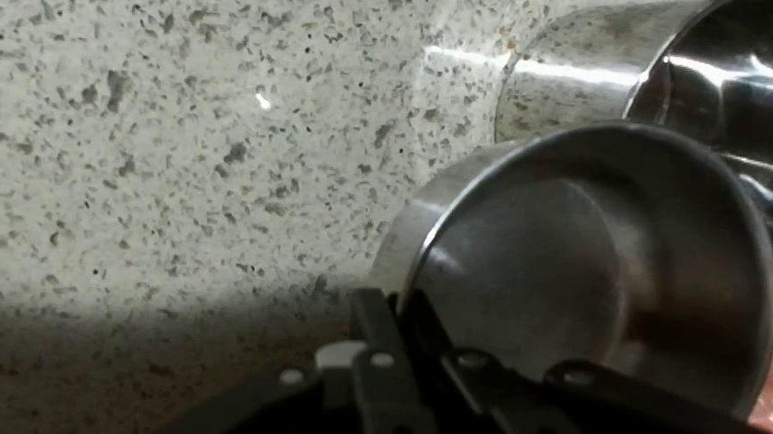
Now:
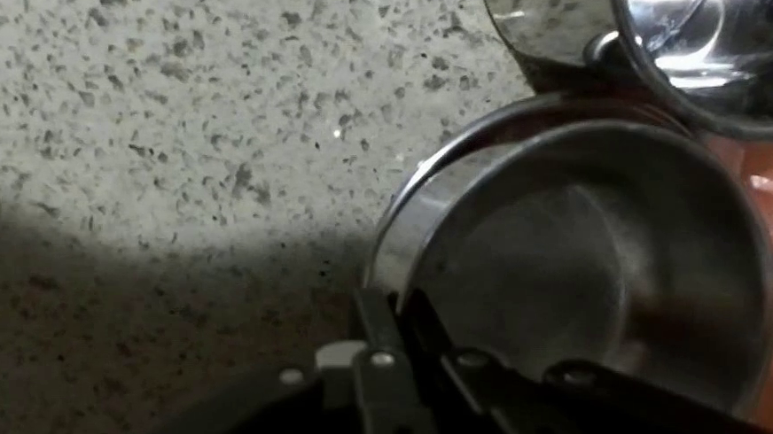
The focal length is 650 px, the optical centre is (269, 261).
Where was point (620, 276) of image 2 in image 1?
moved
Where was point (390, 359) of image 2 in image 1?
on the gripper
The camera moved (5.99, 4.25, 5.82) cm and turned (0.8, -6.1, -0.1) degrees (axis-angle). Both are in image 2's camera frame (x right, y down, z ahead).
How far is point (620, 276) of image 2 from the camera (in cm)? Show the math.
Same point in image 1: it moved, so can't triangulate
Estimated depth: about 20.6 cm
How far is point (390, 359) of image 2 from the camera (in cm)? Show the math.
Same point in image 1: it moves with the camera, so can't triangulate
Estimated depth: about 12.8 cm
